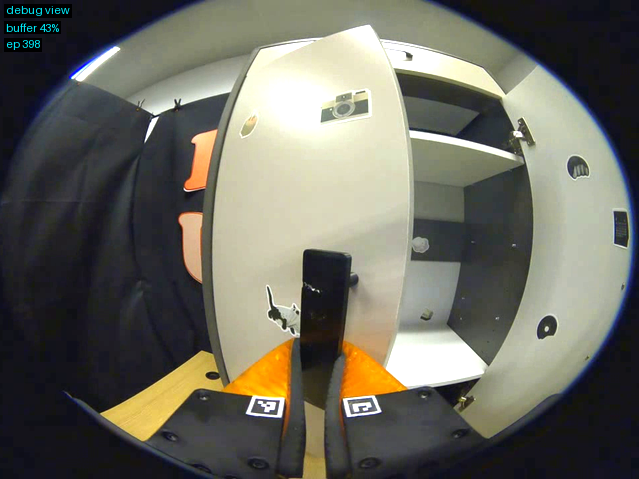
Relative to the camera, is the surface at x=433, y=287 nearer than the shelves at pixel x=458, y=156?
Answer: no
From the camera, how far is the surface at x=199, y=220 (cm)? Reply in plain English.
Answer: The surface at x=199, y=220 has a depth from the camera of 65.0 centimeters.
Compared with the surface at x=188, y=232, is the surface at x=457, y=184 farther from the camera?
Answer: no
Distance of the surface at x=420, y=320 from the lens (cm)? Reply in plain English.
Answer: The distance from the camera to the surface at x=420, y=320 comes out to 50.1 centimeters.
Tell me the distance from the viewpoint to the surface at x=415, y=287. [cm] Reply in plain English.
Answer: The surface at x=415, y=287 has a depth from the camera of 50.6 centimeters.
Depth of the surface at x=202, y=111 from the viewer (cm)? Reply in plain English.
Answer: The surface at x=202, y=111 appears at a camera distance of 69.5 centimeters.
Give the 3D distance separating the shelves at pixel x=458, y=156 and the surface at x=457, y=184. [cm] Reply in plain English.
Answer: Going straight from the shelves at pixel x=458, y=156 to the surface at x=457, y=184 covers 19.5 centimeters.
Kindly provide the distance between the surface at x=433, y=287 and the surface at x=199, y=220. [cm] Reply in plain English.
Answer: Straight-line distance, the surface at x=433, y=287 to the surface at x=199, y=220: 76.7 centimeters.
